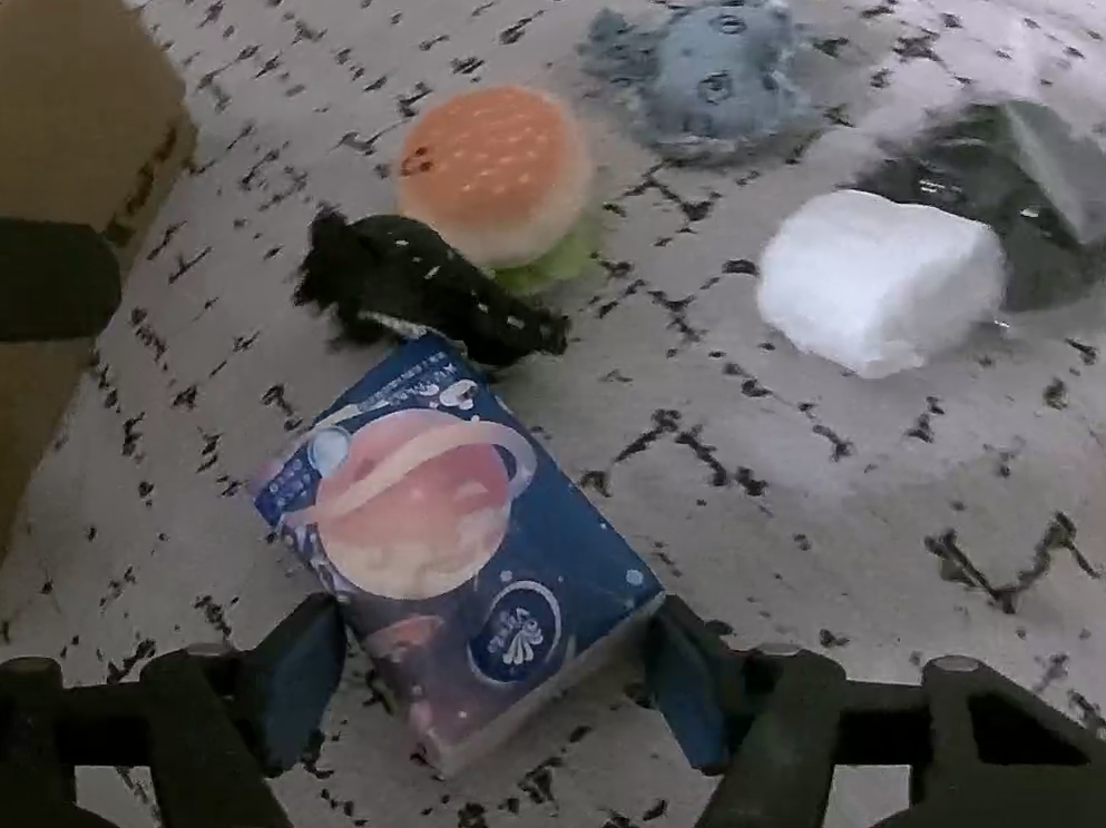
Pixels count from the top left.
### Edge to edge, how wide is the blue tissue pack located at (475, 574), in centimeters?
4.2 cm

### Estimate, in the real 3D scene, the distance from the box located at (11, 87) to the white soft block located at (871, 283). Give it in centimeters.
21.1 cm

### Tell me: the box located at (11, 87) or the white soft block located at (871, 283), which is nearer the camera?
the white soft block

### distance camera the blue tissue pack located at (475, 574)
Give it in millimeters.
127 mm

